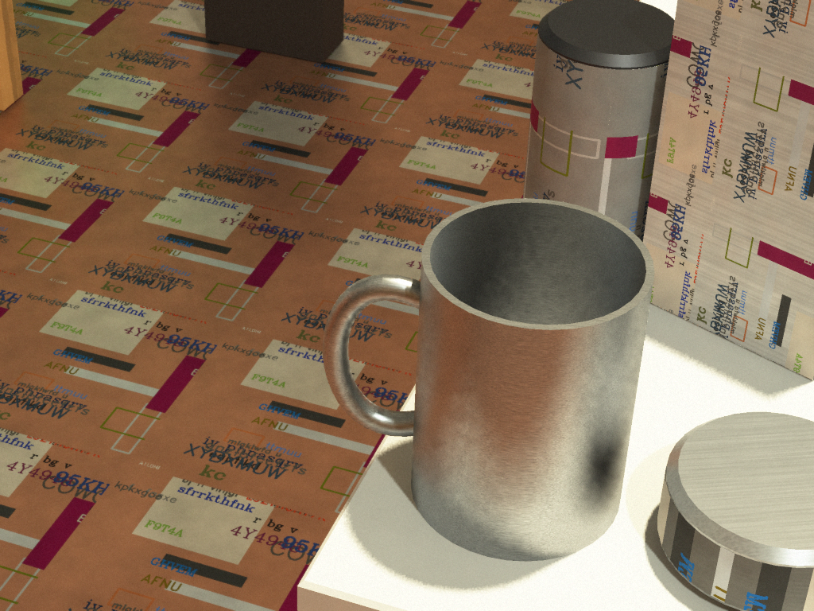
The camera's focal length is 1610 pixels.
[INFO] sensor-to-surface at column 591, row 165 distance: 71.9 centimeters
[INFO] range to the surface at column 618, row 208: 73.2 centimeters
[INFO] relative depth the surface at column 520, row 165 wrt the surface at column 585, row 69: 175.4 centimeters
[INFO] the surface at column 585, row 69 distance from the surface at column 519, row 292: 11.6 centimeters
[INFO] the mug near column 512, row 387 or the can near column 598, row 107 farther away: the can
[INFO] the mug near column 512, row 387 ↔ the can near column 598, row 107 distance: 18.5 centimeters
